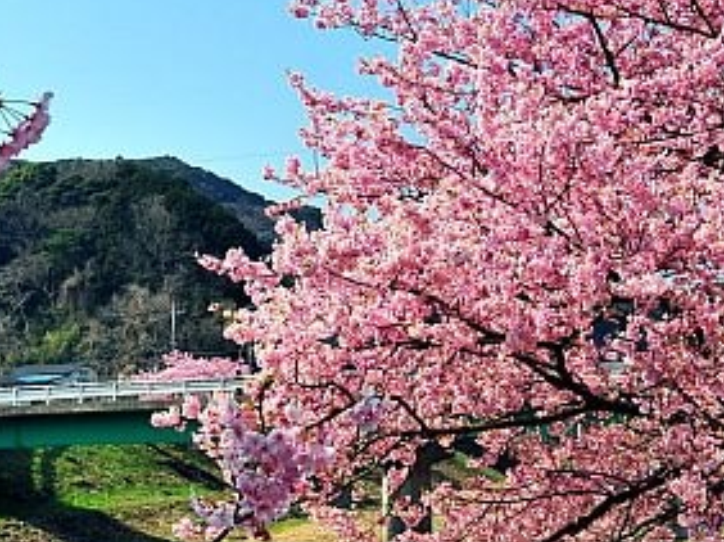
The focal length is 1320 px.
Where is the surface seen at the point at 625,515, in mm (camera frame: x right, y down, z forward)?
(1790, 1665, 9002)

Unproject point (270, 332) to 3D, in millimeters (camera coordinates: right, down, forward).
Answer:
(-622, 421, 8955)

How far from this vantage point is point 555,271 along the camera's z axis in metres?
7.78

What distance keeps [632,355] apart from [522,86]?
2.35 m

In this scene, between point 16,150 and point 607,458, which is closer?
point 16,150

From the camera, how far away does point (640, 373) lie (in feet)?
26.2

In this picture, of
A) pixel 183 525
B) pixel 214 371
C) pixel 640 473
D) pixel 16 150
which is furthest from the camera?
pixel 214 371

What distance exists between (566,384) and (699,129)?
217 centimetres

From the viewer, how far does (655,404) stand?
800cm

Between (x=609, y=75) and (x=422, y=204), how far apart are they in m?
2.03

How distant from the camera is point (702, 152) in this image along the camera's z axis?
916cm

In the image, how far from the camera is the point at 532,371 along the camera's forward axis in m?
8.43

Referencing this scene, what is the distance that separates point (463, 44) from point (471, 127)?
4.77 ft

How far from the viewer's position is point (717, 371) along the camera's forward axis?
796 cm

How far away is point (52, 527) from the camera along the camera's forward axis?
167 ft

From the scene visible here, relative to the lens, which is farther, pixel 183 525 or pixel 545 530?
pixel 545 530

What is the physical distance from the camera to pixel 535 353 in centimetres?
806

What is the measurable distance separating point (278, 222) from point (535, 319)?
253cm

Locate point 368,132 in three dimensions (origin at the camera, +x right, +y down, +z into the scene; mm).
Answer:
(44, -1056, 10209)

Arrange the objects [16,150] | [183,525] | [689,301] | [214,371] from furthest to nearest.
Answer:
[214,371] > [689,301] > [183,525] > [16,150]

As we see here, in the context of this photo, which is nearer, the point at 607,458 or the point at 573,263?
the point at 573,263

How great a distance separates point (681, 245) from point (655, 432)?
168 centimetres

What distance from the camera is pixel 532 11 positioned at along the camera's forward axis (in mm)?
10043
